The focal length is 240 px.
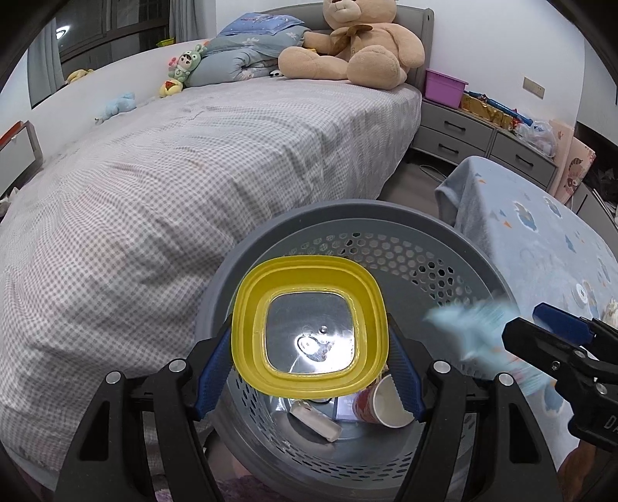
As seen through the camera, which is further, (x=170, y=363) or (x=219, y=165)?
(x=219, y=165)

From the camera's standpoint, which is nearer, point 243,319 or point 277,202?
point 243,319

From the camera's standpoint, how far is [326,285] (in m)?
0.126

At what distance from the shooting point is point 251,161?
25.5 cm

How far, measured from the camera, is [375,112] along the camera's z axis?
1.676 feet

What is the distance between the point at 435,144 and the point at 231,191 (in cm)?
135.1

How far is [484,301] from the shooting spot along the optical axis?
183 millimetres

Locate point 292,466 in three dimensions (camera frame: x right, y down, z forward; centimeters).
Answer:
(-1.0, 11.8, 10.0)

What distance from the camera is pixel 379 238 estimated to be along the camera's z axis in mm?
251

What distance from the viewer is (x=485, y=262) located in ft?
0.593

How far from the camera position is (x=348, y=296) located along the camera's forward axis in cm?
12.1

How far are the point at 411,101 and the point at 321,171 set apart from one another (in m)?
0.851

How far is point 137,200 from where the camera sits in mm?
178

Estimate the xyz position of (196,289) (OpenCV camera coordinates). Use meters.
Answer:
(-0.117, 0.026, 0.224)

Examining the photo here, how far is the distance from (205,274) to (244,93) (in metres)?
0.561

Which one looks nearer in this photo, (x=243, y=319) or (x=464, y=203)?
(x=243, y=319)

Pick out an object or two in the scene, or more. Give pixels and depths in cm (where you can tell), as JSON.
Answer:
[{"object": "paper cup", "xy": [381, 401], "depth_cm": 24.6}, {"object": "yellow square lid", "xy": [309, 328]}, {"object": "bed", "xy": [194, 162], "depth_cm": 22.4}, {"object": "grey perforated bin", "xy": [405, 246], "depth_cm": 24.7}]

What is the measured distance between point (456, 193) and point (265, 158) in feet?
1.641
